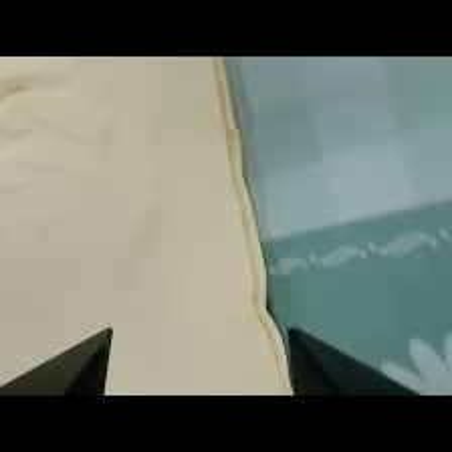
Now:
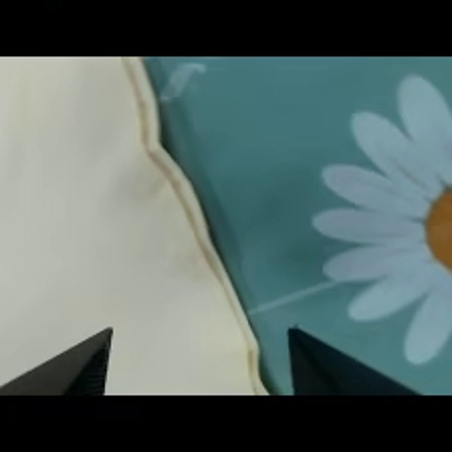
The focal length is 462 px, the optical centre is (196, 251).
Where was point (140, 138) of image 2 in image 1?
[248, 285]
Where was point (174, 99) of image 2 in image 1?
[284, 274]
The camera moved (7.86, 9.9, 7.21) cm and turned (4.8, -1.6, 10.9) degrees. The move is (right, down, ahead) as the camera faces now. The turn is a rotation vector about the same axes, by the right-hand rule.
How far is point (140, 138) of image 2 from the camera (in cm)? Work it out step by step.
Match in image 1: (248, 285)
Lens distortion: small
Corrected for the turn = (248, 285) rotated by (-4.8, 1.6, -10.9) degrees = (271, 312)
Parallax in y = 312 − 138 = 174 px
Pixels from centre = 312 − 251 = 61 px
Depth = (focal length × move down − pixels from centre × move ahead) ÷ parallax = (462 × 9.9 − 61 × 7.21) ÷ 174 = (4573.8 − 439.81) ÷ 174 = 4133.99 ÷ 174 = 23.8 cm
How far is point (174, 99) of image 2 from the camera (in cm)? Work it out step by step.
Match in image 1: (284, 274)
Lens distortion: small
Corrected for the turn = (284, 274) rotated by (-4.8, 1.6, -10.9) degrees = (304, 295)
Parallax in y = 295 − 99 = 196 px
Pixels from centre = 295 − 251 = 44 px
Depth = (focal length × move down − pixels from centre × move ahead) ÷ parallax = (462 × 9.9 − 44 × 7.21) ÷ 196 = (4573.8 − 317.24) ÷ 196 = 4256.56 ÷ 196 = 21.7 cm
